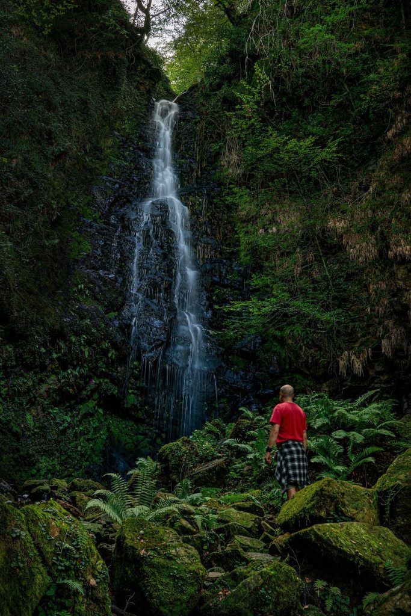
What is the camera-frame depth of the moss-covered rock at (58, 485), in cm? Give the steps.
Edges: (51, 485), (68, 485)
Actual size parallel to the image plane: about 27.7 cm
Size in pixels = 68 - 51 = 17 px
Focal length: about 370 px
Distance = focal length * actual size / size in pixels = 370 * 27.7 / 17 = 602.9 cm
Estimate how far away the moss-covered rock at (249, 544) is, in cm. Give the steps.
Edges: (231, 540), (264, 548)
Actual size parallel to the image plane: about 34.3 cm
Size in pixels = sqrt((264 - 231)^2 + (548 - 540)^2) = 34 px
Distance = focal length * actual size / size in pixels = 370 * 34.3 / 34 = 373.3 cm
